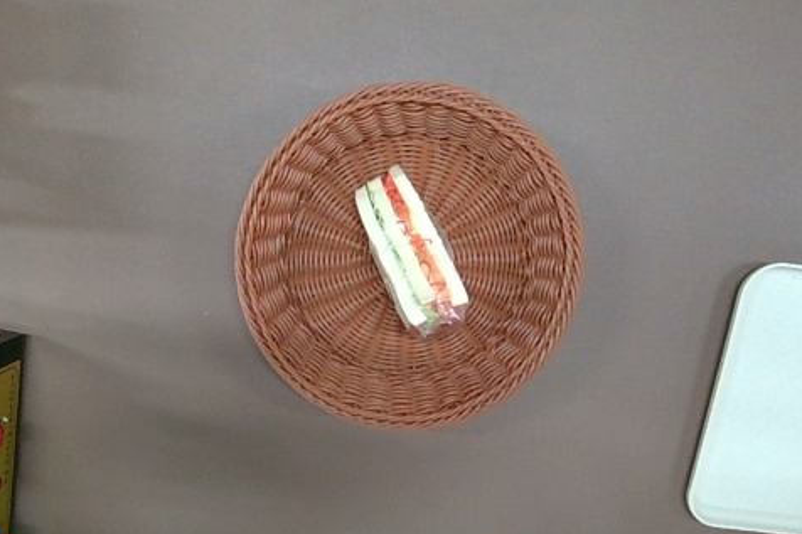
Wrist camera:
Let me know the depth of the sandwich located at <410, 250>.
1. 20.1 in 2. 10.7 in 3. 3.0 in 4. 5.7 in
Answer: 1. 20.1 in
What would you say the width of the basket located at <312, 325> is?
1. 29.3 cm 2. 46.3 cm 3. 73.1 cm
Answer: 1. 29.3 cm
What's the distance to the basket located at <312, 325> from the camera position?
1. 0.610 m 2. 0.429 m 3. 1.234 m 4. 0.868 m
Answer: 1. 0.610 m
